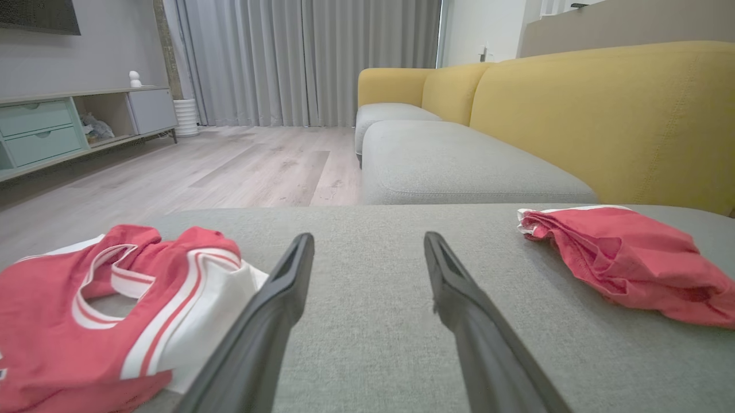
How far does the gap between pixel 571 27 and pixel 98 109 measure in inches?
119.93

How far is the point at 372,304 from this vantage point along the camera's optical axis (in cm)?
24.6

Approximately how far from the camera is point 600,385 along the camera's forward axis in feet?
0.61

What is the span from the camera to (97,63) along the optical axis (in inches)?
81.26

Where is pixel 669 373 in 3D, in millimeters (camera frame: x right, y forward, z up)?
(222, 192, -114)

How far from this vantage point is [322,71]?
10.859 feet

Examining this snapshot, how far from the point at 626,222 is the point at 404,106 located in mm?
2241

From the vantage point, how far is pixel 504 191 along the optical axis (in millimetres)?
652

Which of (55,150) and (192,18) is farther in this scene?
(192,18)

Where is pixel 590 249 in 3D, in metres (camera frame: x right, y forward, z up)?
(0.197, 0.243, -0.027)

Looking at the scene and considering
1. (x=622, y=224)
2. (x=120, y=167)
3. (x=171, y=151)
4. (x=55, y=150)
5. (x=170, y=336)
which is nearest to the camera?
(x=170, y=336)

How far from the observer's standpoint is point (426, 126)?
4.164ft

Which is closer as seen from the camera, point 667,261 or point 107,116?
point 667,261

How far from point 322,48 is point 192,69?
154.8 cm

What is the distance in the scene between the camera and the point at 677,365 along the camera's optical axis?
0.646 feet

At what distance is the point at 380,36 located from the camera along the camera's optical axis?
3.19 meters

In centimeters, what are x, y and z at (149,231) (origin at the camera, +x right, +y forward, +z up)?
(-25.6, 32.2, -1.4)

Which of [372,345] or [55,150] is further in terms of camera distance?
[55,150]

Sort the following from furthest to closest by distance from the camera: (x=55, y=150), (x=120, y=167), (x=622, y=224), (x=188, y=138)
1. (x=188, y=138)
2. (x=120, y=167)
3. (x=55, y=150)
4. (x=622, y=224)

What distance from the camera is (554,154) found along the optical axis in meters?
0.89

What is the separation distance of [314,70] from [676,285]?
368.8cm

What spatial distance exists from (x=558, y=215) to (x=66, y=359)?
0.43 metres

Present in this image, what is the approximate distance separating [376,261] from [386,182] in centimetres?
41.6
